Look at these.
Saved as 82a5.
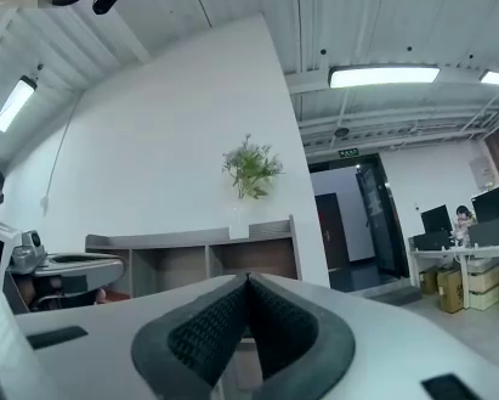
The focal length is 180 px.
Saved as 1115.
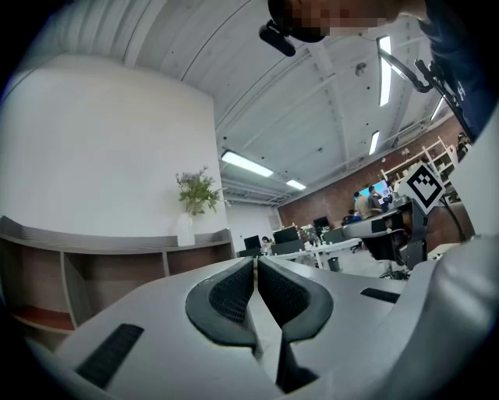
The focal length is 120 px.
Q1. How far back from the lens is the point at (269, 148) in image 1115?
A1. 2272 millimetres

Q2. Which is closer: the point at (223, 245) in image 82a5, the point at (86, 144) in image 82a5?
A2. The point at (223, 245) in image 82a5

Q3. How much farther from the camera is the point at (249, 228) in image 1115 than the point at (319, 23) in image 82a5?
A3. 3136 millimetres

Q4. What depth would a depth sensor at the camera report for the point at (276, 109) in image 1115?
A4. 1543 millimetres

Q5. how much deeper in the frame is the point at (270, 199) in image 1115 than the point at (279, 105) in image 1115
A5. 3105 millimetres

